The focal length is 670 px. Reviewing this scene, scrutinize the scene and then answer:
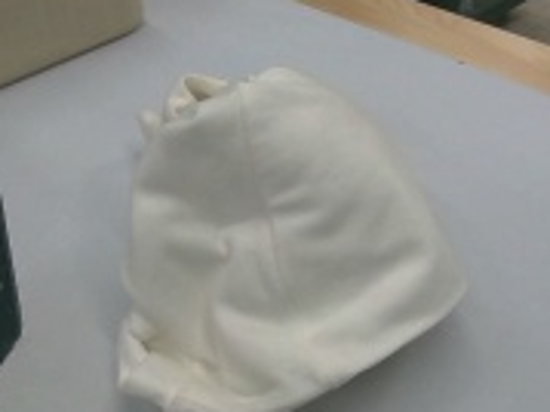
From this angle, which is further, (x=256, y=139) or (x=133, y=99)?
(x=133, y=99)

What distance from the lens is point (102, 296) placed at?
0.303 metres

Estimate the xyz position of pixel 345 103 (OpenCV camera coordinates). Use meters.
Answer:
(0.027, -0.040, 0.258)

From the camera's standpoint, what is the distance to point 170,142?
242mm

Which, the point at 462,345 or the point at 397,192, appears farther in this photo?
the point at 462,345

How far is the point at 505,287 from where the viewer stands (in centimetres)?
29.7

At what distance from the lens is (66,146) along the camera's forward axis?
0.396 metres

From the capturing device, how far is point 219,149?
0.239 metres

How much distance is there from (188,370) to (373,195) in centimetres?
9.4

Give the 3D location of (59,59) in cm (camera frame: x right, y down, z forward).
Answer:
(-14.7, -10.0, 46.3)

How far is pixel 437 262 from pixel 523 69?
302 millimetres

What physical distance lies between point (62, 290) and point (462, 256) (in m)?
0.186

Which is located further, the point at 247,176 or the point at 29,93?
the point at 29,93

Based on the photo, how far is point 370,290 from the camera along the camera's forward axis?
0.237 metres

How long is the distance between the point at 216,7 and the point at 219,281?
349mm

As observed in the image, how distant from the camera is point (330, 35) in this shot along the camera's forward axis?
1.625ft

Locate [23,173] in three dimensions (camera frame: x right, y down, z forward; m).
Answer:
(-0.140, -0.018, 0.376)

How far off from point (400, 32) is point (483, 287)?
0.986 feet

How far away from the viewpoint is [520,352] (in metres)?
0.269

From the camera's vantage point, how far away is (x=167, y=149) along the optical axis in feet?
0.797

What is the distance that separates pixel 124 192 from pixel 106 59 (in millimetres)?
156

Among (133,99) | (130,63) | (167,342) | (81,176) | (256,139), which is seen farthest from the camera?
(130,63)

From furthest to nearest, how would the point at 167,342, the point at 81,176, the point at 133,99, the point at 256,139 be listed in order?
the point at 133,99 > the point at 81,176 > the point at 167,342 > the point at 256,139
